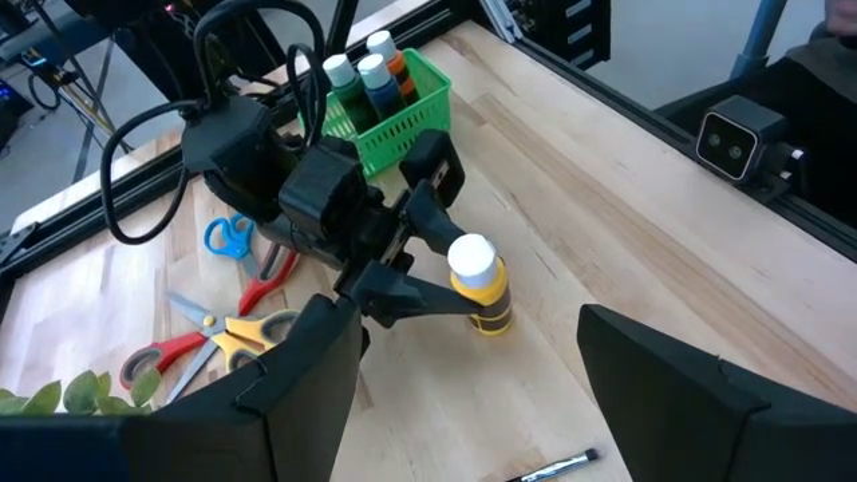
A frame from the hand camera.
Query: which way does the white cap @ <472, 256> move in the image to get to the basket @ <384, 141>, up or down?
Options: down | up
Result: up
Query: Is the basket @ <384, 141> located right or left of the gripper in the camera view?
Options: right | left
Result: left
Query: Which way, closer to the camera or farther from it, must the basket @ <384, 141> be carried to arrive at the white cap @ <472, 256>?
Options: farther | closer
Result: closer
